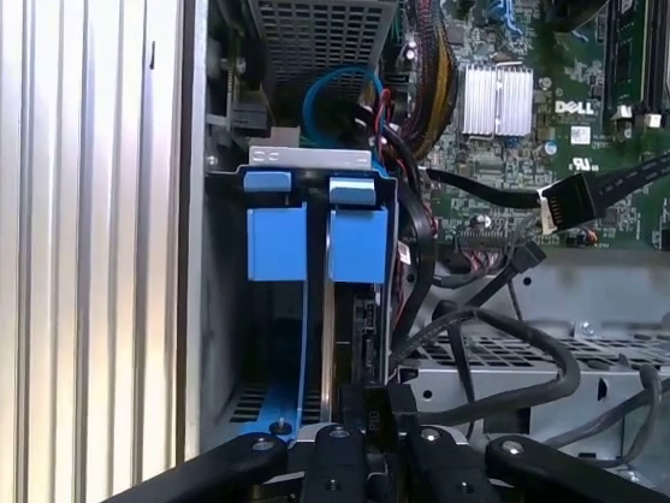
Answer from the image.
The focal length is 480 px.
As the crow flies, the disk near (359,247) to the surface at (468,172) is 0.163m.
From the lens, the surface at (416,126) is about 0.246m away.
Measured from the camera, the surface at (59,232) is 0.321m away.
From the viewpoint of this photo, the disk near (359,247) is 0.173m away.
From the viewpoint of this photo, the surface at (314,262) is 0.182m away.
Comparing the surface at (319,486) with the surface at (468,172), the nearer to the camera is the surface at (319,486).
Measured point to point, the surface at (314,262) and the surface at (59,232) are 0.227m apart.
